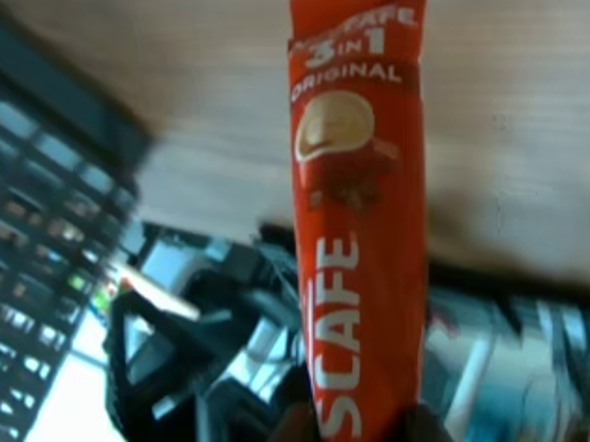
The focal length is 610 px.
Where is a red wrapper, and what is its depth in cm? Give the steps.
Location: (358, 12)
Edge pixels: (298, 247), (424, 247)
Apparent size = 424 − 298 = 126 px
Real size ≈ 2.0 cm
Depth = focal length × real size ÷ apparent size = 610 × 2.0 ÷ 126 = 9.7 cm
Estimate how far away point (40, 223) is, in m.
0.414
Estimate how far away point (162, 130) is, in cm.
44.7
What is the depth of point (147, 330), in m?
0.338
